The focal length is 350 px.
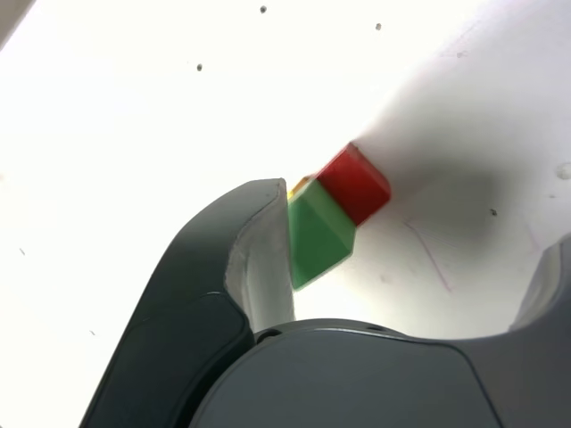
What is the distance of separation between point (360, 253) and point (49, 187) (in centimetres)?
28.1

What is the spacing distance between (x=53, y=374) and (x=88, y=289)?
147 millimetres

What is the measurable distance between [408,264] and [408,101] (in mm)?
114

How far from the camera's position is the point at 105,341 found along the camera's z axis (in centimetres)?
36.0

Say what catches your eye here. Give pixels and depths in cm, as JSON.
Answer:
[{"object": "small solid green cube", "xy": [318, 234], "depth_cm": 19.8}]

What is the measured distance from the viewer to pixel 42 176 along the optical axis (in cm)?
31.2

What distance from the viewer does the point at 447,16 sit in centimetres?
20.1

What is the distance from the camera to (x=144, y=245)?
0.31 metres

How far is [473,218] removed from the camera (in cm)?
23.2

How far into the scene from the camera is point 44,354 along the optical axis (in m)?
0.39

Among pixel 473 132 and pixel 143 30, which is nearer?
pixel 473 132

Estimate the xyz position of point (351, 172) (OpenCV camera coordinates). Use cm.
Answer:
(4.3, -2.6, 21.6)

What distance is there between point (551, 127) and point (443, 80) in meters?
0.07

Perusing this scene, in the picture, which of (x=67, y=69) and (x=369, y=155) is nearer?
(x=369, y=155)

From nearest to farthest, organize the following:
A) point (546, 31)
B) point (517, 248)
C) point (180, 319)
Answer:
point (180, 319), point (546, 31), point (517, 248)

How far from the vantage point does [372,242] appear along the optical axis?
0.835 ft

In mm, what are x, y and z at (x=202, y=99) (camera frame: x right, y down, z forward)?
(-59, -84, 253)

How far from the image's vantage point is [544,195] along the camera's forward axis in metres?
0.22
